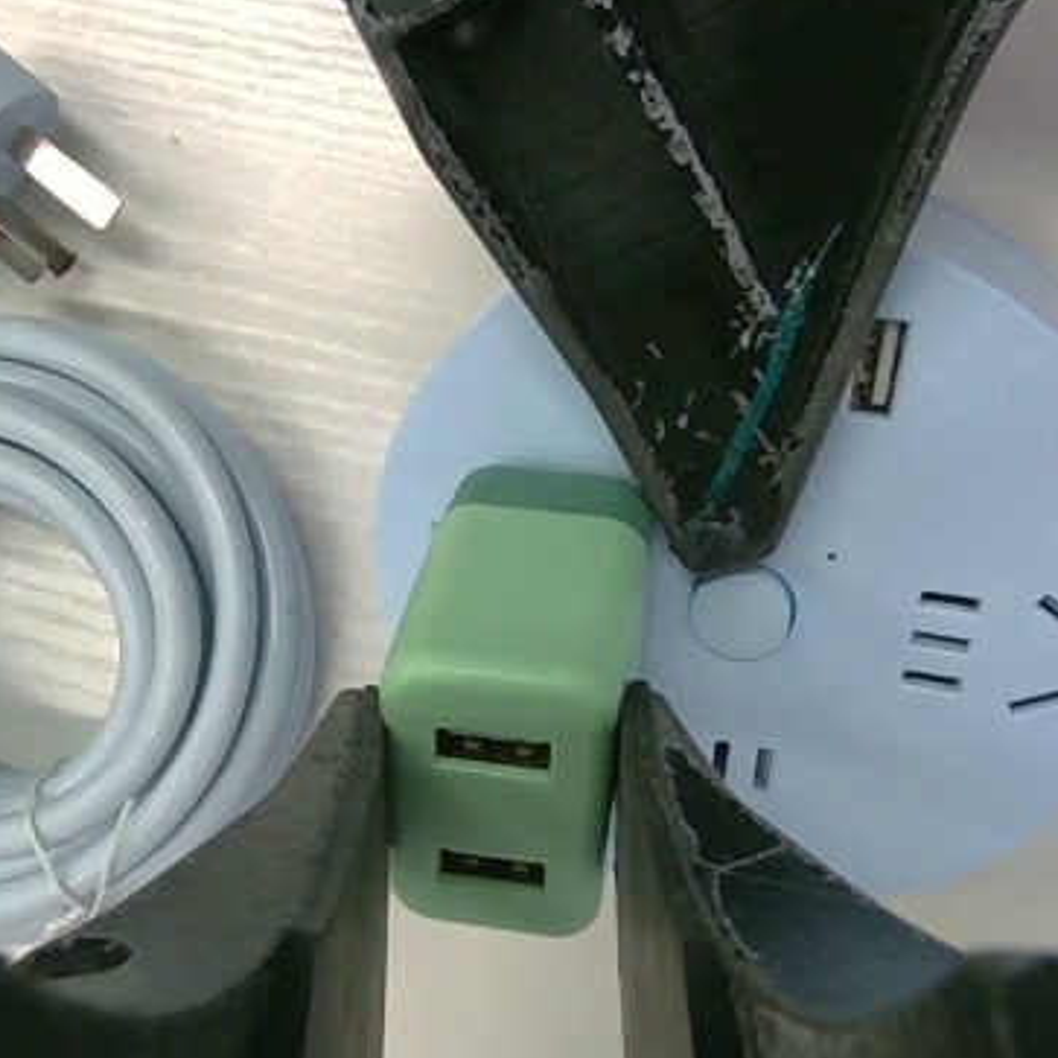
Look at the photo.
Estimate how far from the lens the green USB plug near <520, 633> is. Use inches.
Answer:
From the viewpoint of this photo, the green USB plug near <520, 633> is 5.3in away.
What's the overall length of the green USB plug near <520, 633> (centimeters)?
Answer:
The overall length of the green USB plug near <520, 633> works out to 5.6cm.
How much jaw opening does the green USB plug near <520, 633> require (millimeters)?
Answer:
For the green USB plug near <520, 633>, the width is 25mm.
